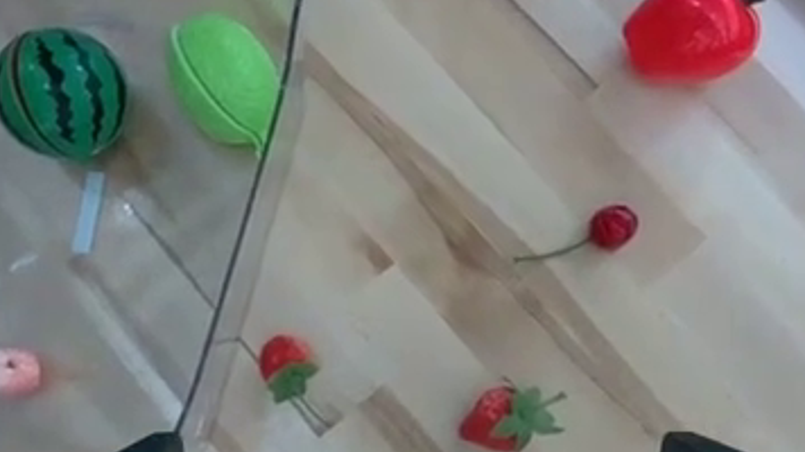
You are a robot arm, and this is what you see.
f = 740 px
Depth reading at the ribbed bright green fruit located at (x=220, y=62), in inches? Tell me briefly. It's 13.8 in away.
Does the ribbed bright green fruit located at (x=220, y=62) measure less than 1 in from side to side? no
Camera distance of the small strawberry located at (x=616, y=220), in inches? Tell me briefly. Roughly 14.4 in.
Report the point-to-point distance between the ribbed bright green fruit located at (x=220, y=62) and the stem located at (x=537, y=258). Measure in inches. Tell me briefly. About 7.3 in apart.
